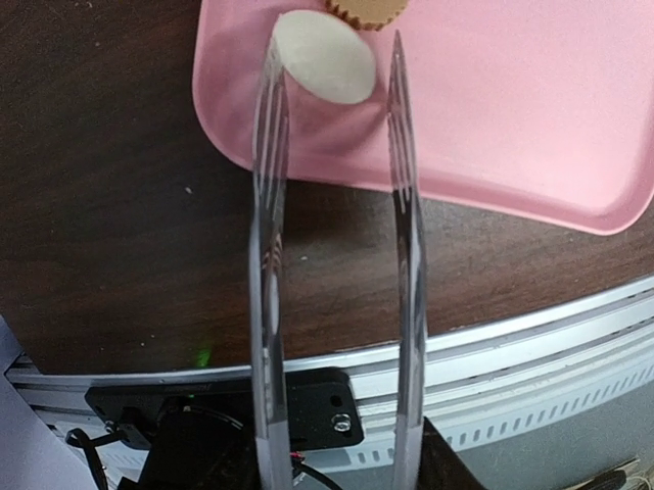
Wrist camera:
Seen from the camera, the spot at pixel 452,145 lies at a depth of 0.130 meters.
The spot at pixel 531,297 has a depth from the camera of 0.168 meters.
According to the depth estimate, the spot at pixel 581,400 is 0.212 meters from the camera.
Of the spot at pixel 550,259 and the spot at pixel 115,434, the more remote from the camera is the spot at pixel 115,434.
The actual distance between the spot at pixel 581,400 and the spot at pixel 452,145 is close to 0.237 meters.
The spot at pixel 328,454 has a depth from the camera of 0.226 meters.
